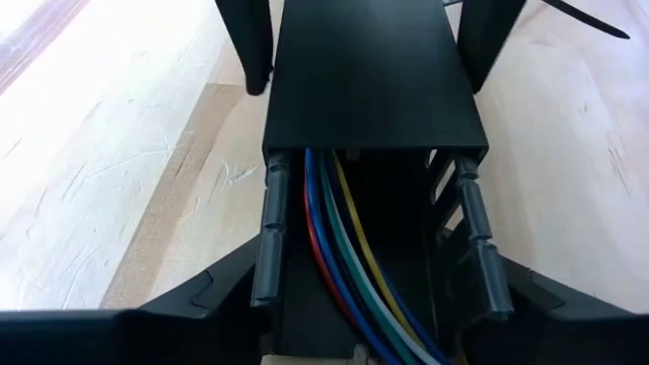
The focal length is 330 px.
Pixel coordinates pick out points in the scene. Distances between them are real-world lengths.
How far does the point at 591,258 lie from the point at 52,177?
0.21 meters

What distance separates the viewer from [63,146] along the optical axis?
0.14 metres

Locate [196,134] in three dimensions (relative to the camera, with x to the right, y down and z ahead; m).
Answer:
(-0.058, -0.023, 0.144)

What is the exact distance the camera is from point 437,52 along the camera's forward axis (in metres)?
0.10

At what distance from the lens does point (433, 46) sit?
97 millimetres

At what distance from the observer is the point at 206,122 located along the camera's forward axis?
148mm

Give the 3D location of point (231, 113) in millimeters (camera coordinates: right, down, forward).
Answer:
(-44, -33, 151)

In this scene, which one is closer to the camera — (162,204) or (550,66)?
(162,204)

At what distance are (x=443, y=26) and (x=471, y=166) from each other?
0.163ft

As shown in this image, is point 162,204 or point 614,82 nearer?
point 162,204

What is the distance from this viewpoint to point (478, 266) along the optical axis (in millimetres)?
69

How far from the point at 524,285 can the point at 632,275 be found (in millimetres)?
80

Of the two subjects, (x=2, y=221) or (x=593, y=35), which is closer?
(x=2, y=221)

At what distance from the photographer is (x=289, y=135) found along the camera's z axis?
0.08 meters

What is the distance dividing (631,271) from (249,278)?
13.0 cm

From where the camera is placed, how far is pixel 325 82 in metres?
0.09

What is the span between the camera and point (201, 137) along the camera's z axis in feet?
0.47

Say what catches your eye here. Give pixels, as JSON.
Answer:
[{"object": "cables", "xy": [350, 262]}]
